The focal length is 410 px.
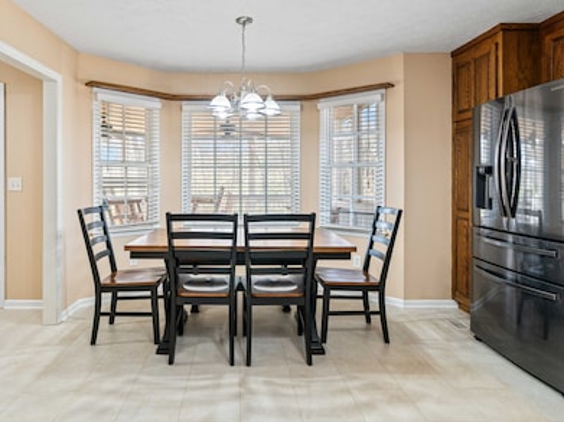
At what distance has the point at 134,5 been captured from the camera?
2.72m

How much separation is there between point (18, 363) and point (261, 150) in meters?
3.09

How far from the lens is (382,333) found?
3.35m

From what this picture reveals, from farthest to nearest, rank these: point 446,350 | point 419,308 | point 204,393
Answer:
point 419,308, point 446,350, point 204,393

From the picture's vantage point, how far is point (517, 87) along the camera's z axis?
3.40m

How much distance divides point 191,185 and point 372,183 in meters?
2.02

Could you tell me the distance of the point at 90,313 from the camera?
376 cm

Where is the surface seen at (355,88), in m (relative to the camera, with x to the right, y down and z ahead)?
(0.76, -1.30, 4.35)

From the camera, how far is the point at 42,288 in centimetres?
369

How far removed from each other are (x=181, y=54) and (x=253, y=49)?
28.3 inches

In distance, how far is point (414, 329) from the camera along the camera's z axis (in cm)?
364

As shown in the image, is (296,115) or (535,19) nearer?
(535,19)

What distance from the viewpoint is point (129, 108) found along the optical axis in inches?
168

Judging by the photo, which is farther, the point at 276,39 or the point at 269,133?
the point at 269,133

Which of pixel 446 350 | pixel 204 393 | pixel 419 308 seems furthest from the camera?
pixel 419 308

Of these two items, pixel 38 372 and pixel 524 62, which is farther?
pixel 524 62

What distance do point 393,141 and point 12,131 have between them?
3640 millimetres

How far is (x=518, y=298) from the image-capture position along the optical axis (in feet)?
9.38

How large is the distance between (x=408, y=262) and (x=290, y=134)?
1882mm

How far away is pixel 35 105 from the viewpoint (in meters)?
3.57

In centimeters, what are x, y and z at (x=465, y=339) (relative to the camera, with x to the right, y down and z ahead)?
(141, 98, 345)

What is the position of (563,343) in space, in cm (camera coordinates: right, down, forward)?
(157, 74, 256)

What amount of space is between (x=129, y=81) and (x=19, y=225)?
1.81 m
